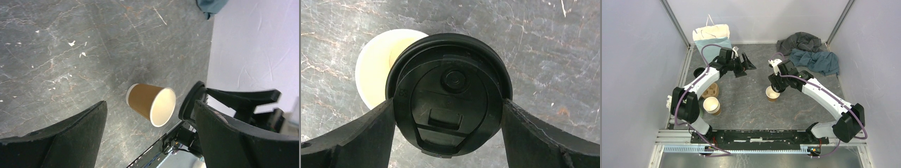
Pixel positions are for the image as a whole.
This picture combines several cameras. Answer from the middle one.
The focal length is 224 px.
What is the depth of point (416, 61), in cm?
13.6
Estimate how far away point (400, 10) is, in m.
0.274
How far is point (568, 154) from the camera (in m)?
0.065
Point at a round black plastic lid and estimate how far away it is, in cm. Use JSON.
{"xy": [448, 93], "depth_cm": 13.9}
